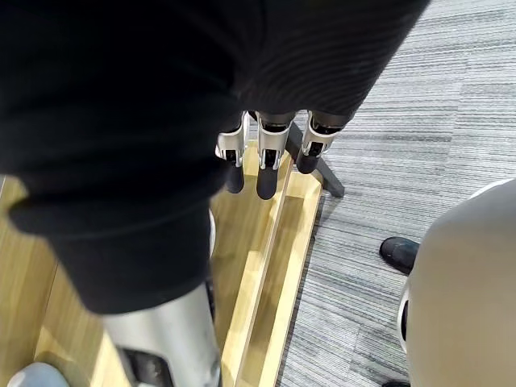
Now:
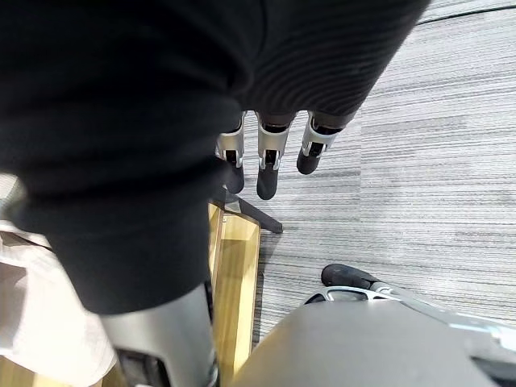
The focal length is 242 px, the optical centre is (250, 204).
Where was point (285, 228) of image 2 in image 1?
[346, 193]
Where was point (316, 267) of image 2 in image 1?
[376, 237]
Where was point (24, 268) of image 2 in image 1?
hidden
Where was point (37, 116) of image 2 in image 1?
on the gripper
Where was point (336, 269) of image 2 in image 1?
[400, 243]
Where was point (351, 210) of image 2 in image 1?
[431, 181]
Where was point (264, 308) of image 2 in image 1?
[310, 269]
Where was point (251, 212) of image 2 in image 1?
[318, 167]
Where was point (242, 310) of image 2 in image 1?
[291, 265]
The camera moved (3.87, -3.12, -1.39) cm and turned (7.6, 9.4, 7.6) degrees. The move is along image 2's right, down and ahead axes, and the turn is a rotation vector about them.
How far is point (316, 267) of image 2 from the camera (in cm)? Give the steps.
Match in image 1: (376, 237)
Lens distortion: small
Without the rotation = (376, 237) rotated by (-7.6, -9.4, -7.6) degrees = (336, 253)
Parallax in x = 336 - 316 = 20 px
Pixels from centre = 336 - 250 = 86 px
Depth = (focal length * move right - pixels from centre * move ahead) / parallax = (242 * 3.87 - 86 * (-1.39)) / 20 = (936.54 - (-119.54)) / 20 = 1056.08 / 20 = 52.8 cm
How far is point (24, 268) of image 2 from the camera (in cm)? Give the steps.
Match in image 1: hidden, so can't triangulate
Estimated depth: about 16.8 cm
